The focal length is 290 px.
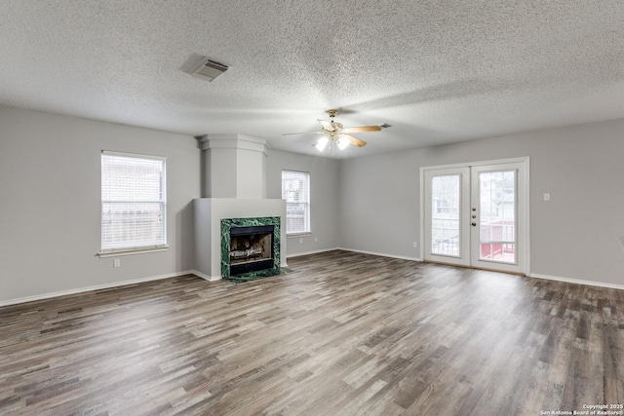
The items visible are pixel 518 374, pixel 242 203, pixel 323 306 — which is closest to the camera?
pixel 518 374

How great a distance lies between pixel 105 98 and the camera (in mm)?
3559

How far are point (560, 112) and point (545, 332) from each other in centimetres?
310

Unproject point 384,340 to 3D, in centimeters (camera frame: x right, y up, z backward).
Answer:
(70, -127, -276)

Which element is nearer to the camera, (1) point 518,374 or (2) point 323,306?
(1) point 518,374

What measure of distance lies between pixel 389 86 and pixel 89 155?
14.6 feet

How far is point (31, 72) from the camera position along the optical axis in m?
2.86

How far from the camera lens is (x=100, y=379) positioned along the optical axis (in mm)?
2164

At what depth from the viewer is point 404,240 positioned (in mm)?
6887

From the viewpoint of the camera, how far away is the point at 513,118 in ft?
14.4

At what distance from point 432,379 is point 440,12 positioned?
8.61 ft

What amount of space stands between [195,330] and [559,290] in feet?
16.6

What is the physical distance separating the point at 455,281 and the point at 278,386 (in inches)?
152

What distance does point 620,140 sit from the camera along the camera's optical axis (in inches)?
173

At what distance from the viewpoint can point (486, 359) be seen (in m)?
2.42

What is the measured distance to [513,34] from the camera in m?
2.23

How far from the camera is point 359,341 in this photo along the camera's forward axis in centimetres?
275

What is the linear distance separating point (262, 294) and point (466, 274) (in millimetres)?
3736

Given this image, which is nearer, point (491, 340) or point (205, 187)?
point (491, 340)

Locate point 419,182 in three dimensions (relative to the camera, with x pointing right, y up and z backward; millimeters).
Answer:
(2461, 579, -6594)

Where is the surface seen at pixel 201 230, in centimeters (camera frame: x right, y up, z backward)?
(-201, -41, -525)

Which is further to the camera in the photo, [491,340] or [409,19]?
[491,340]

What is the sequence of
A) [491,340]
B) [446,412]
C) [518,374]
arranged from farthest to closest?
[491,340], [518,374], [446,412]
